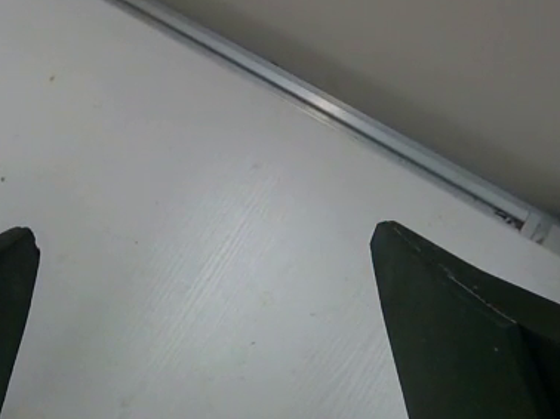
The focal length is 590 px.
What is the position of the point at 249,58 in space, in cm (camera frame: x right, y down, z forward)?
(-3.0, -14.6, 55.7)

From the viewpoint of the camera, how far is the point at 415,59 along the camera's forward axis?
0.448 meters

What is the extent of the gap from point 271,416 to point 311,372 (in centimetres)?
4.4

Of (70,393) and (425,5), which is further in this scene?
(70,393)

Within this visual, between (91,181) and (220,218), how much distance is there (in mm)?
120

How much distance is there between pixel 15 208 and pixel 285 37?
0.284 metres

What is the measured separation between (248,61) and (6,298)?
0.457 meters

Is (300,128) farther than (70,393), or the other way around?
(300,128)

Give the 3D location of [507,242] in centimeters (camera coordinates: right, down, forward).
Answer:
(18.0, 2.5, 48.7)

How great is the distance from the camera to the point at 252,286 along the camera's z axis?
474 millimetres

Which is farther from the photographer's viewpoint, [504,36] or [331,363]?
[331,363]

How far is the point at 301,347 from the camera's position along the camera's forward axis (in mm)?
460

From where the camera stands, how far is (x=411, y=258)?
12.4cm

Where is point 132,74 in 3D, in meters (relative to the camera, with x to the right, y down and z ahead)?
(-0.138, -0.126, 0.531)

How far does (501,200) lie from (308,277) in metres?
0.182

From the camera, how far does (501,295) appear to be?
9.9cm

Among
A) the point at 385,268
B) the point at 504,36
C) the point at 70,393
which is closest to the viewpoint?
the point at 385,268

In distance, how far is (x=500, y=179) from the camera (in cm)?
52.7

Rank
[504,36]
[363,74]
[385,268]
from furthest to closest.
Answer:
1. [363,74]
2. [504,36]
3. [385,268]

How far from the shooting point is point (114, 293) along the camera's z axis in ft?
1.552

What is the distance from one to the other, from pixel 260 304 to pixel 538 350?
400 mm

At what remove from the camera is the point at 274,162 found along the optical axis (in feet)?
1.660

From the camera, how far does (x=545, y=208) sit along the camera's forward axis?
52.7 centimetres
